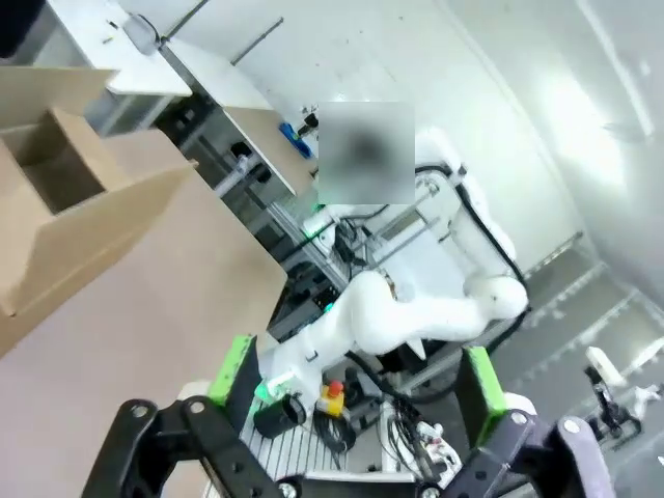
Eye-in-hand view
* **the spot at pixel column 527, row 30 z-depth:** 6.2 ft.
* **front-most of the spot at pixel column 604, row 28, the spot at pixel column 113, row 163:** The spot at pixel column 113, row 163.
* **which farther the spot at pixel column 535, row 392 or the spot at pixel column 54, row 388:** The spot at pixel column 535, row 392.
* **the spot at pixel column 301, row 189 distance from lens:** 6.1 ft.
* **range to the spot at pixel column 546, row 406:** 7.6 ft.
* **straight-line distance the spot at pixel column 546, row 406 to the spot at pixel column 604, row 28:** 8.2 ft.
